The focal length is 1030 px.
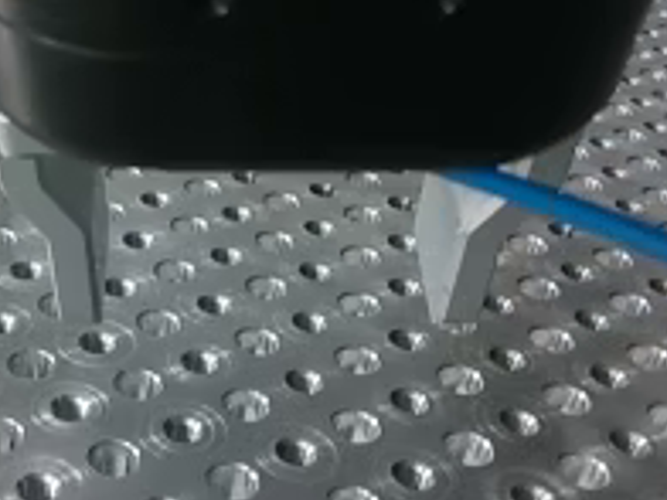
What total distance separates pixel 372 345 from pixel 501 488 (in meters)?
0.042

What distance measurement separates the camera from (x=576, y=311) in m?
0.237

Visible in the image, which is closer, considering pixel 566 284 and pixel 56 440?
pixel 56 440

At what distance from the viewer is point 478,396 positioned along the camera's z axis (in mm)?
203

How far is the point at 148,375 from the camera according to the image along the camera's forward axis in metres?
0.189

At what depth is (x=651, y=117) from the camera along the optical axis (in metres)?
0.348

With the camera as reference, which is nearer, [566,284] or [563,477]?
[563,477]

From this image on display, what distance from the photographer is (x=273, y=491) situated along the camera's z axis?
0.559 feet

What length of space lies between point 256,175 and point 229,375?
3.28 inches

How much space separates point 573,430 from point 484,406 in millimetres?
16

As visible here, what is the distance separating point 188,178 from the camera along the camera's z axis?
0.258 metres

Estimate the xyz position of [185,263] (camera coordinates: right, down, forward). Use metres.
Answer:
(-0.032, 0.003, 0.224)

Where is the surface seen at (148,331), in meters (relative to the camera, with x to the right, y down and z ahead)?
(-0.037, 0.016, 0.202)

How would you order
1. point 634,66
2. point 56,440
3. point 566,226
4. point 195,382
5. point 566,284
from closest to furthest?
point 56,440, point 195,382, point 566,284, point 566,226, point 634,66

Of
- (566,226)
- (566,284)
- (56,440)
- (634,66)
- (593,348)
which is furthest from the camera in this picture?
(634,66)

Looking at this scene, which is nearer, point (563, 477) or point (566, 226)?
point (563, 477)

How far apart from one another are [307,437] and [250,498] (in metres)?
0.019

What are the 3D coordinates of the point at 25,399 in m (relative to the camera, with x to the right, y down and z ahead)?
(-0.054, 0.026, 0.177)

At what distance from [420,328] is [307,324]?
0.023m

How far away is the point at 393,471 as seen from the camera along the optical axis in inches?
7.09

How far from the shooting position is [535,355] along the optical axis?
21.9 centimetres

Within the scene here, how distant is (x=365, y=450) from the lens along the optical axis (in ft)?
0.601
